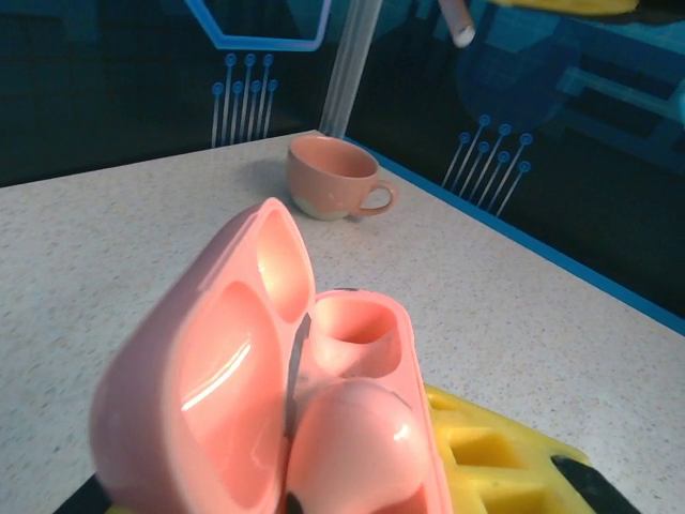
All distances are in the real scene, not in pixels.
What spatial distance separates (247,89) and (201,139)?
0.350 ft

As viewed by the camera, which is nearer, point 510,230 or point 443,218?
point 443,218

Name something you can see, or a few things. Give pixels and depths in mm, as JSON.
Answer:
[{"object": "open salmon-pink charging case", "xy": [268, 375], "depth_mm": 63}]

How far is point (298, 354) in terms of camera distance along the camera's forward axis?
0.230 feet

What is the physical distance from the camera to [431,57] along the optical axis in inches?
27.42

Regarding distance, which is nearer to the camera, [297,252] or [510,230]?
[297,252]

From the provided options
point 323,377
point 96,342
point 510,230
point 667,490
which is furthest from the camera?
point 510,230

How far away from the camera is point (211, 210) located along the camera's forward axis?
49.8 centimetres

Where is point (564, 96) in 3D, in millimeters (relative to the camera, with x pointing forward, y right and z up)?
(605, 325, 233)

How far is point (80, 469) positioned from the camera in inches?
9.69

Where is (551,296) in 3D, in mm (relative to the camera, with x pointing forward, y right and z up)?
(546, 276, -52)

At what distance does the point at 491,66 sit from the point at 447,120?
0.349 ft

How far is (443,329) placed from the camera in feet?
1.433

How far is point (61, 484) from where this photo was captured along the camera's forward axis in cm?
23.8

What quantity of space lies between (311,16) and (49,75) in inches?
15.74

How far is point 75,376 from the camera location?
0.291 metres

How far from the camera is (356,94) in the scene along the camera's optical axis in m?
0.800

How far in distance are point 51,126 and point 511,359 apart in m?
0.546
